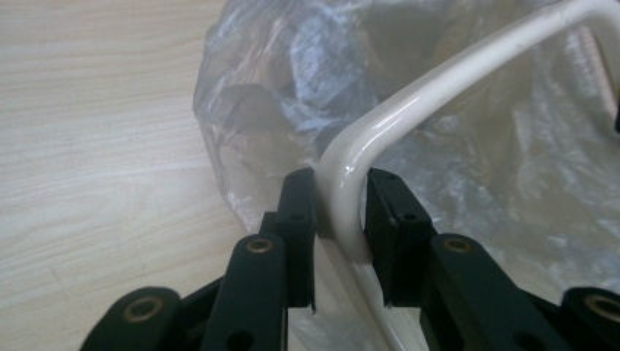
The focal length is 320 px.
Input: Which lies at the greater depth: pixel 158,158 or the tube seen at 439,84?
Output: pixel 158,158
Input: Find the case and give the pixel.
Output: no case in view
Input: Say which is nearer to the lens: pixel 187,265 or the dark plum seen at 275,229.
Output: not in this picture
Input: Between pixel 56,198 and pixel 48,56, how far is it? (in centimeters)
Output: 10.6
